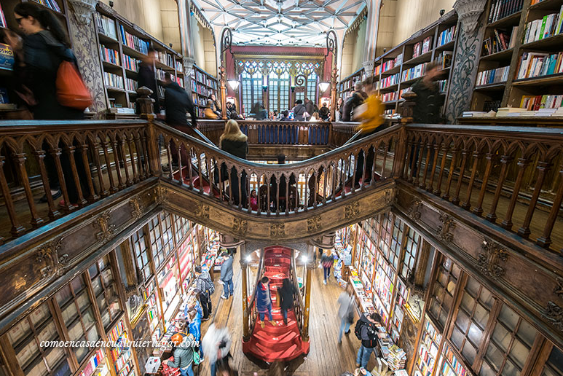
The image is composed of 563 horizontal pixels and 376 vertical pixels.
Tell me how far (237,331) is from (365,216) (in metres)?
3.95

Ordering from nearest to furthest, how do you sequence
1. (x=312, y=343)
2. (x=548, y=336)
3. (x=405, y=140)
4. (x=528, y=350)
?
(x=548, y=336) → (x=528, y=350) → (x=405, y=140) → (x=312, y=343)

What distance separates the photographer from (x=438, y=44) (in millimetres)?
4533

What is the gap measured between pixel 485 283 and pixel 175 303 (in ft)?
17.9

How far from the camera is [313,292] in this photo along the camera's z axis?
6.43 metres

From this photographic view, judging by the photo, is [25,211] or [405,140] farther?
[405,140]

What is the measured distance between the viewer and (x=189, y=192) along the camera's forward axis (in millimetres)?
3128

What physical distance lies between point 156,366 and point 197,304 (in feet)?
4.43

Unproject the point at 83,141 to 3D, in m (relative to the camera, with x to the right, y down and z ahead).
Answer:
(-1.64, -0.38, 2.00)

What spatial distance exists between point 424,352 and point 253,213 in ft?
10.5

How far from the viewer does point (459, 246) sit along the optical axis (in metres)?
2.07

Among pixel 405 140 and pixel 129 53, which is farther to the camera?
pixel 129 53

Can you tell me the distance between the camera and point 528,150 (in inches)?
59.1

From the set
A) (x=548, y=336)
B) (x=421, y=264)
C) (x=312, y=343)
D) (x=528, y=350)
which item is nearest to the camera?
(x=548, y=336)

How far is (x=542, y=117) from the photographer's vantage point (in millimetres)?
2305

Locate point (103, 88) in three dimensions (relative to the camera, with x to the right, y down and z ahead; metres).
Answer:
(-3.06, -1.72, 4.16)

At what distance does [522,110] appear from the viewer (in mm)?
2623

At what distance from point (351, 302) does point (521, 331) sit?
2929mm

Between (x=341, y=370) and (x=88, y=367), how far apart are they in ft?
12.7

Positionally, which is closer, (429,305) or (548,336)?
(548,336)

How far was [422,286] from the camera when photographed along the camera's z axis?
3.53 meters

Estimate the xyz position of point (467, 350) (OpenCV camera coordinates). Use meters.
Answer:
(2.06, 1.79, 2.65)

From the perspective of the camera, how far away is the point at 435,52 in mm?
4624
